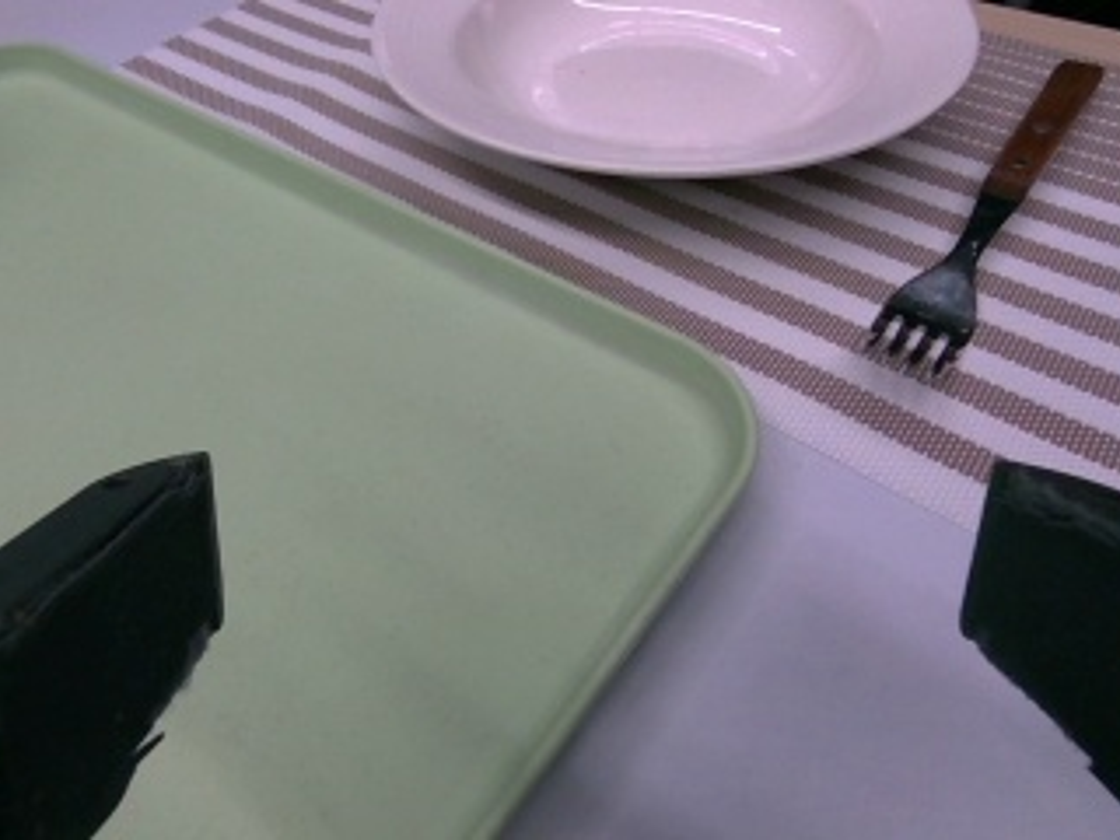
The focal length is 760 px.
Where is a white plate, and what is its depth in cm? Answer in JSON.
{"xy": [677, 89], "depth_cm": 28.9}
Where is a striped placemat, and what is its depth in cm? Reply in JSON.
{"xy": [1100, 390], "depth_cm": 19.7}
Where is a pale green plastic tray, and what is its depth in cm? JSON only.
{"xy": [89, 292], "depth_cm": 24.2}
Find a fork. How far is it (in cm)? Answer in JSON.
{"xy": [929, 309], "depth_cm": 21.3}
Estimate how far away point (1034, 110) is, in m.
0.265
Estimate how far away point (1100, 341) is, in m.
0.208
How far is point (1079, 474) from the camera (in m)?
0.181
